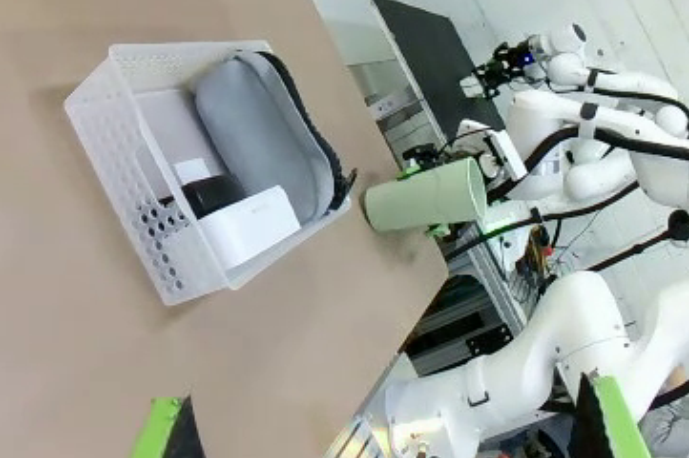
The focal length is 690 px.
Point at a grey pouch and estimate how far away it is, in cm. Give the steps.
Position in the image: (264, 134)
Endpoints: (223, 64), (317, 216)
Size in pixels = √((317 − 223)² + (216 − 64)²) = 179 px
Actual size ≈ 18.2 cm
Depth = focal length × actual size / size in pixels = 690 × 18.2 / 179 = 70.2 cm
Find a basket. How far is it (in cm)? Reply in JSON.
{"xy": [132, 115], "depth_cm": 51.4}
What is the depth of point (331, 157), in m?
0.70
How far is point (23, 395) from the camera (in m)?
0.40
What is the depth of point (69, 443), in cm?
41.2
